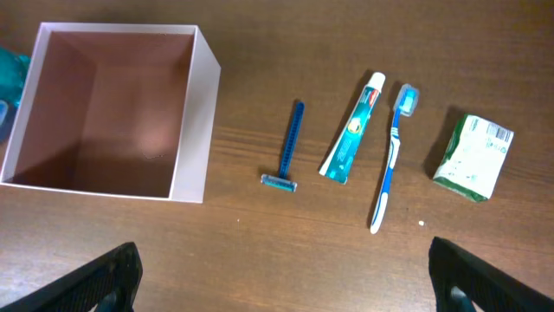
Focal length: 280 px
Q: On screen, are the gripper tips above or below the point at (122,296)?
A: Above.
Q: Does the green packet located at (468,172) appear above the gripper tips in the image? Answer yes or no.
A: Yes.
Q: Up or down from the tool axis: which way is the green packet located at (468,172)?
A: down
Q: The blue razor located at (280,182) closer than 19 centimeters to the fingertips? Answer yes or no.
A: No.
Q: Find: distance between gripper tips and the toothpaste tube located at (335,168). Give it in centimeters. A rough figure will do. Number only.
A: 26
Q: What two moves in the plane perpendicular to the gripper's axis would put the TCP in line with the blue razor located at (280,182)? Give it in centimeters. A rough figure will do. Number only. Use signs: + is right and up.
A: (1, -10)
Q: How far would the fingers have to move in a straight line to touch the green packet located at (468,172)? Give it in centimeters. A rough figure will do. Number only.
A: 30
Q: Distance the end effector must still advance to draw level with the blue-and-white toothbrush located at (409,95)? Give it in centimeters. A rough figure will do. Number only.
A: 28
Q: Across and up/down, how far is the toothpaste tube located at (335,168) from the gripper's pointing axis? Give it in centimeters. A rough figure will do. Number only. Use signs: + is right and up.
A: (7, -9)
